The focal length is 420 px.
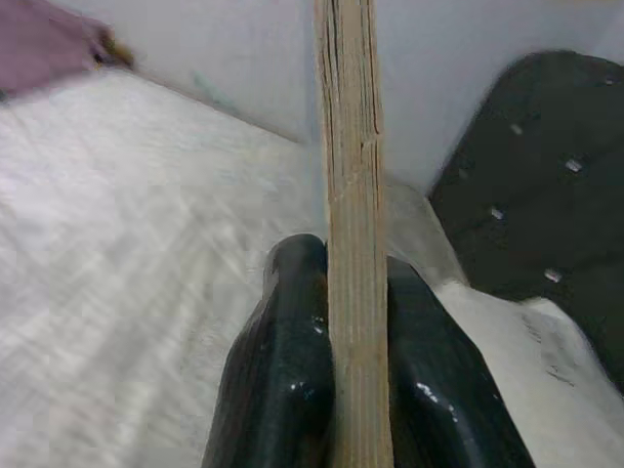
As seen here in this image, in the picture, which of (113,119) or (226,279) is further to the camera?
(113,119)

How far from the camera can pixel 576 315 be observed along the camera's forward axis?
692 mm

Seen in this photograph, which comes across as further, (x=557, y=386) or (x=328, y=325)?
(x=557, y=386)

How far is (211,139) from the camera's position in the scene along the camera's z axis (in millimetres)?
1116

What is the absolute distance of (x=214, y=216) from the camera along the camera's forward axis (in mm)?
823

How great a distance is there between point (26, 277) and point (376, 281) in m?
0.603

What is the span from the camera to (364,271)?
0.065m

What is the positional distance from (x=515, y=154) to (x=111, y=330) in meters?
0.946

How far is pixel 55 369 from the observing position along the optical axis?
1.489ft

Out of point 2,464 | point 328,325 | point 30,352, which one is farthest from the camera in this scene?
point 30,352

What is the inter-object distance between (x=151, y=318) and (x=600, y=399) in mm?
572

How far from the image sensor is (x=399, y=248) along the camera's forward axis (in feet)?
3.370

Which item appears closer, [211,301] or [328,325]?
[328,325]

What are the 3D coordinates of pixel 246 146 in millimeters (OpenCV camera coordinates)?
(-182, -243, 1171)

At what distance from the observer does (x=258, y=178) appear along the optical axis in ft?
3.386

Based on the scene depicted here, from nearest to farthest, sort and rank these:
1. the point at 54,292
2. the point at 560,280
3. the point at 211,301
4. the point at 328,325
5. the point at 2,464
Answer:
1. the point at 328,325
2. the point at 2,464
3. the point at 54,292
4. the point at 211,301
5. the point at 560,280

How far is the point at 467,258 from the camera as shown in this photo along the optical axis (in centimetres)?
104.2

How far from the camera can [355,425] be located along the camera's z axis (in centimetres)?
6.1

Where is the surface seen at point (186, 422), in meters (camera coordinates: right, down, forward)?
(-0.138, 0.209, 0.465)

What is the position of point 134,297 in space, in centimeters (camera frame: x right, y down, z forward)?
(-24.4, 8.7, 57.8)

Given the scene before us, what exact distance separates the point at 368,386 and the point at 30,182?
31.15 inches

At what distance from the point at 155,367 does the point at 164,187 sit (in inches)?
16.89

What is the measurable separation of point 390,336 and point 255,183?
3.149ft
